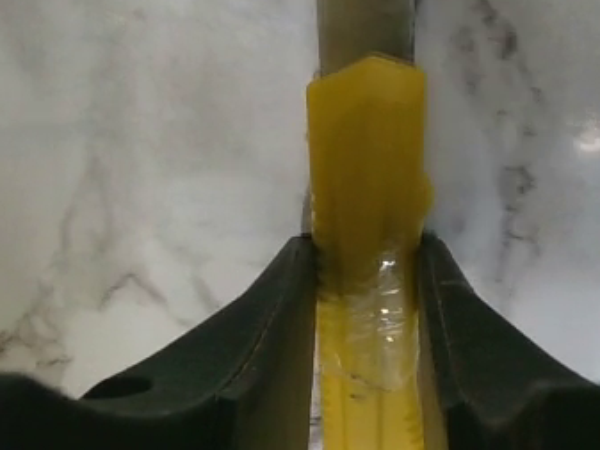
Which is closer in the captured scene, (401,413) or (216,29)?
(216,29)

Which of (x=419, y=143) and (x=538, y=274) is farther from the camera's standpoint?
(x=538, y=274)

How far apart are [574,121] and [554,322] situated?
0.174ft

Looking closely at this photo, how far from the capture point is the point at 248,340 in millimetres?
93

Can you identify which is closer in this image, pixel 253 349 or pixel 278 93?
pixel 253 349

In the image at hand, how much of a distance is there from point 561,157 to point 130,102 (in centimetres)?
8.6

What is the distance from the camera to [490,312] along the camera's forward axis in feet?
0.322

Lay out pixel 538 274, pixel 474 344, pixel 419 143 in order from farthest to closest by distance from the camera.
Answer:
pixel 538 274, pixel 419 143, pixel 474 344

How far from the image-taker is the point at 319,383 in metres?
0.161

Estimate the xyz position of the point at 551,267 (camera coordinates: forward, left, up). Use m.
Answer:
(0.146, -0.054, -0.009)

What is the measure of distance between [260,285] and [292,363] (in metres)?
0.014

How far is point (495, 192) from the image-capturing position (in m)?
0.138

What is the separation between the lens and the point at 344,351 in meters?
0.151

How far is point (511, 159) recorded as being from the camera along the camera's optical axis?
0.132m

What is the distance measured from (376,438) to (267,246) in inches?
1.94

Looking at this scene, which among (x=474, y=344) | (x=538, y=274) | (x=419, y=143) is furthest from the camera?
(x=538, y=274)

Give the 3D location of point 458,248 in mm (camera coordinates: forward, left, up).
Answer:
(149, -34, -5)

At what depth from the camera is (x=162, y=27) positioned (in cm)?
13.2

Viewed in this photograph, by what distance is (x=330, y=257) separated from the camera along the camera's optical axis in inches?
5.55

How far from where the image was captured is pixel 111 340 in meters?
0.193

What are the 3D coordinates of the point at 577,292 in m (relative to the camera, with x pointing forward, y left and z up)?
(0.149, -0.061, -0.015)

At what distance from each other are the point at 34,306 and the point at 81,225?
3.5cm

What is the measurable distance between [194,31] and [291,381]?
6.6cm
